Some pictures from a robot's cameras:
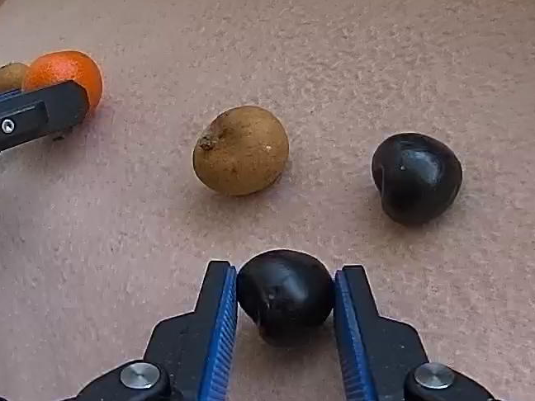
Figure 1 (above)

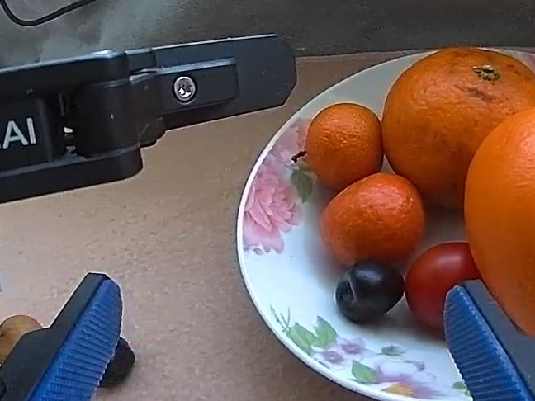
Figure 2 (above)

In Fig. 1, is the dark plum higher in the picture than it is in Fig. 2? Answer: yes
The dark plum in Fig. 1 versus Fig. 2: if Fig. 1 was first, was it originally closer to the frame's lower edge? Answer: no
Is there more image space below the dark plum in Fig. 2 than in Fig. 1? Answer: no
